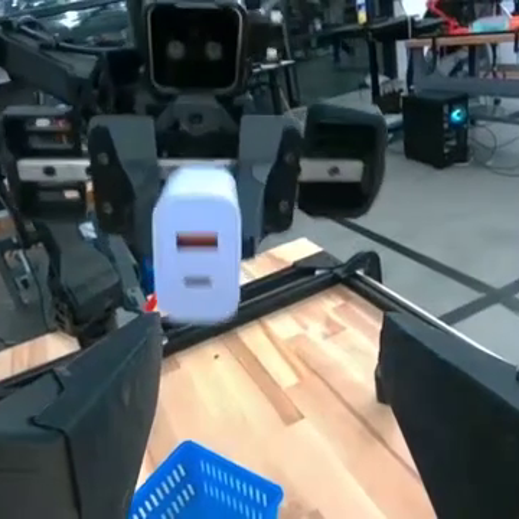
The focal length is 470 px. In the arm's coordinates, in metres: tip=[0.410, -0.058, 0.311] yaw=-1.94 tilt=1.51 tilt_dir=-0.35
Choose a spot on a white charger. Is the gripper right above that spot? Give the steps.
White charger: at (195, 260)
Going straight down, the gripper lands: below the picture
Gap right in the picture ~ -0.022 m
Gap up in the picture ~ 0.038 m
Picture right, in the arm's axes = (cos(yaw), sin(yaw)) = (cos(-1.94), sin(-1.94)) = (-0.361, -0.933)
Picture up, in the arm's axes = (-sin(yaw), cos(yaw)) = (0.933, -0.361)
Move = gap right * picture right + gap up * picture up = -0.022 * (-0.361, -0.933) + 0.038 * (0.933, -0.361) = (0.043, 0.007) m
New position = tip + move = (0.410, -0.058) + (0.043, 0.007) = (0.453, -0.051) m
Length of the move = sqrt(0.043**2 + 0.007**2) = 0.044 m
Lined up (within 0.02 m)? 0.044 >= 0.02, so no
